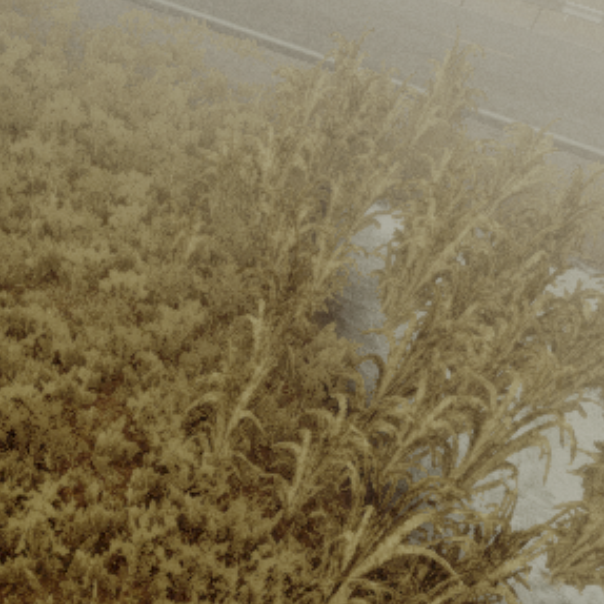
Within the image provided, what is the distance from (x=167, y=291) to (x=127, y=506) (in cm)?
271

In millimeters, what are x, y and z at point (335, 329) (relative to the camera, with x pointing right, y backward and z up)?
(359, -8143, -364)

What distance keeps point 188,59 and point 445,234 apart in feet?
23.0

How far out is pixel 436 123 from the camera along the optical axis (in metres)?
10.7

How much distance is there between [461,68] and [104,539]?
9.07 metres

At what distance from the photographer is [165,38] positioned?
13299 millimetres

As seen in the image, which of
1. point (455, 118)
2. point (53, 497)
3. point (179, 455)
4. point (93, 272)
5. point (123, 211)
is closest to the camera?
point (53, 497)

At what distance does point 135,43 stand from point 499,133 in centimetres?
701

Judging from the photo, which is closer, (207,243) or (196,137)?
(207,243)

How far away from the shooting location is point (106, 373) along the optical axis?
648 centimetres

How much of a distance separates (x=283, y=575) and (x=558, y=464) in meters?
3.85

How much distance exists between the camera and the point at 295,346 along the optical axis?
6.94 m

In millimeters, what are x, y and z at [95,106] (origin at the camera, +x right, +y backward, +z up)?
(-2938, -9511, 2701)

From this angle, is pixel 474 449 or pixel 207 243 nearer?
pixel 474 449

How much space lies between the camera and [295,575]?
4954 mm

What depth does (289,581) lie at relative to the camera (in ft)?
17.5

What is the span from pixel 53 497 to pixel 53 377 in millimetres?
1539

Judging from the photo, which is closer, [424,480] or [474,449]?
[424,480]

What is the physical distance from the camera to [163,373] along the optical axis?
6.42 m

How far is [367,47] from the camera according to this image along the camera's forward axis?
49.4ft

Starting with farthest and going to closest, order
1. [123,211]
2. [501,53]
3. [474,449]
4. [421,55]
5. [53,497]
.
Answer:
[501,53]
[421,55]
[123,211]
[474,449]
[53,497]

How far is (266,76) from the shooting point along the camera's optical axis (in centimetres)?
1308

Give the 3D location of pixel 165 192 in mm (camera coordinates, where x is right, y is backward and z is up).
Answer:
(-1874, -9060, 1425)
